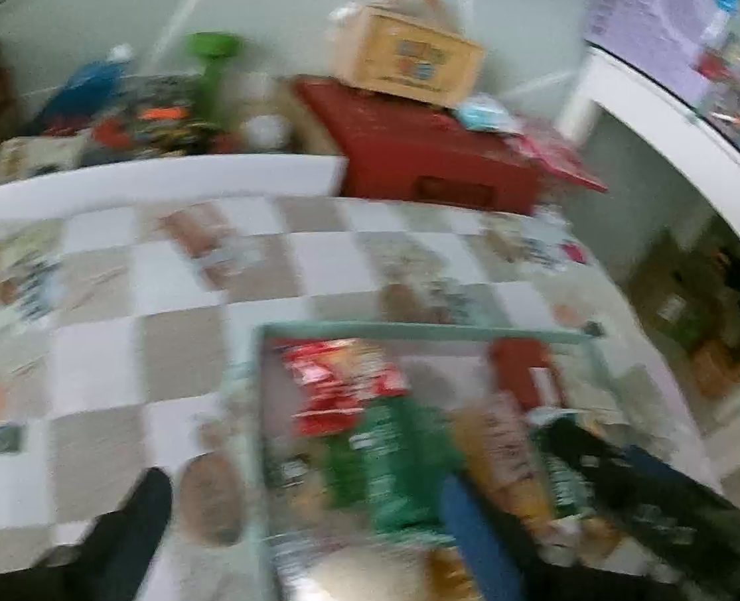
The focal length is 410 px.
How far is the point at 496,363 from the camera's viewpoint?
11.58 inches

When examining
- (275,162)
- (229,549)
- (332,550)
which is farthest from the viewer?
(275,162)

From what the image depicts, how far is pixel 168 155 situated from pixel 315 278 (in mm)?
276

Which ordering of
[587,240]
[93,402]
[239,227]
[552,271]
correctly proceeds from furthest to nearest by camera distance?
[587,240] → [552,271] → [239,227] → [93,402]

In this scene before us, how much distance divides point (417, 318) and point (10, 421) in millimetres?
300

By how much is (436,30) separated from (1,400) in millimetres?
660

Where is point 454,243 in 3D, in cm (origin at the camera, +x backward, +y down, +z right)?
(-40.6, -5.9, 8.7)

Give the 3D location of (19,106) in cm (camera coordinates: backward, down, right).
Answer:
(-39.0, -32.7, -49.3)

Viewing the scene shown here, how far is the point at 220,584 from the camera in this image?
153mm

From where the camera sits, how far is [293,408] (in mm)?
231

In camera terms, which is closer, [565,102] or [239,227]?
[239,227]

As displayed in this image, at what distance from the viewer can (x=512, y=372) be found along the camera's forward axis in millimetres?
275

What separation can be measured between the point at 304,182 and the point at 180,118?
23.4cm

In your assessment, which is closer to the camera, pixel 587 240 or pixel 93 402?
pixel 93 402

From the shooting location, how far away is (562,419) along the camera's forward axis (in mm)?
187

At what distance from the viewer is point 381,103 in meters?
0.561

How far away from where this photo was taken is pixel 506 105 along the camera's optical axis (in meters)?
0.774

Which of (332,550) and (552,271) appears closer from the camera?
(332,550)

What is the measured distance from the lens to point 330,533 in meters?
0.156

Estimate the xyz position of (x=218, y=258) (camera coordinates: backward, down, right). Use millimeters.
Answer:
(-292, -34, -112)

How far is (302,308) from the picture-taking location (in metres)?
0.291

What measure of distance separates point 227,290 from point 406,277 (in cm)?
15.0

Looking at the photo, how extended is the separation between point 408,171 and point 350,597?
0.464m
